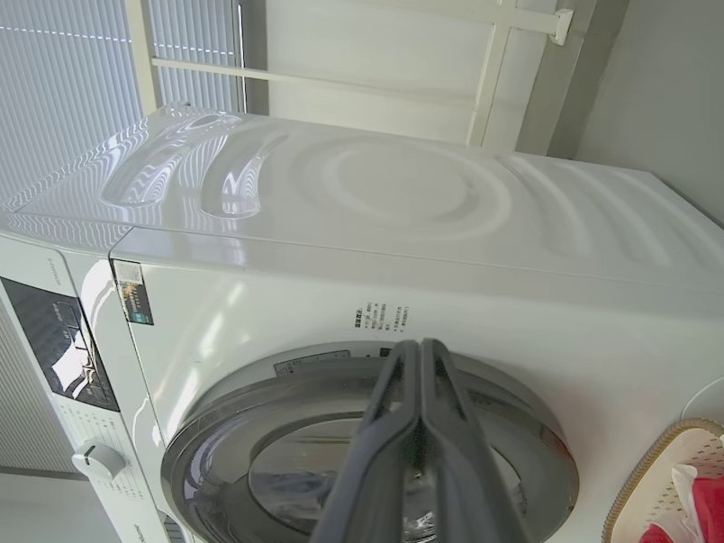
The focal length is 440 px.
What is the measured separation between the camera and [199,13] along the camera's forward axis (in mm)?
1244

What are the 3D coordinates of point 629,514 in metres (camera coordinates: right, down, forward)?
(0.346, 0.315, 0.511)

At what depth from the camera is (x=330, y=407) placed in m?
0.431

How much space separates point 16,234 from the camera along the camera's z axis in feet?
1.397

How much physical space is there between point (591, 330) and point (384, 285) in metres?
0.199

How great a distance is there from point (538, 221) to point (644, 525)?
1.393ft

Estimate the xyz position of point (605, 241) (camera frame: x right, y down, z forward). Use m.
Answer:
(0.309, -0.039, 0.542)

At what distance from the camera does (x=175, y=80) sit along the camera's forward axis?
50.86 inches

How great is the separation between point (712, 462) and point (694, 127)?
1.945 feet

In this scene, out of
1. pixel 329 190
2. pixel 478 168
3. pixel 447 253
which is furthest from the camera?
pixel 478 168

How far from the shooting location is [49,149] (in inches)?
52.65

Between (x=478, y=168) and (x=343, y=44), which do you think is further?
(x=343, y=44)

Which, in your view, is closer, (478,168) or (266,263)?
(266,263)

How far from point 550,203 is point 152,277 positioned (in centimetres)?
52.9

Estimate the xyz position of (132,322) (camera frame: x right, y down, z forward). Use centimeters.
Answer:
(-22.1, 5.1, 44.5)

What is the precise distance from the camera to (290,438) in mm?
474

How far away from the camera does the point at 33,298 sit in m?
0.454

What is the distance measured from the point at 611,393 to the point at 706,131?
22.30 inches

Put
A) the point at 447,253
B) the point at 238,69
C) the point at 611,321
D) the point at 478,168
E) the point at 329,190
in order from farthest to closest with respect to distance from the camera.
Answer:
1. the point at 238,69
2. the point at 478,168
3. the point at 329,190
4. the point at 447,253
5. the point at 611,321

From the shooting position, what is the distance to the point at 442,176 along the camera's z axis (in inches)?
26.47

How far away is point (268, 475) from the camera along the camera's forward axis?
52.6 cm

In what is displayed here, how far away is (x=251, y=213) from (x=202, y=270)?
12.3cm

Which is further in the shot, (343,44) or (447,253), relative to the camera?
(343,44)
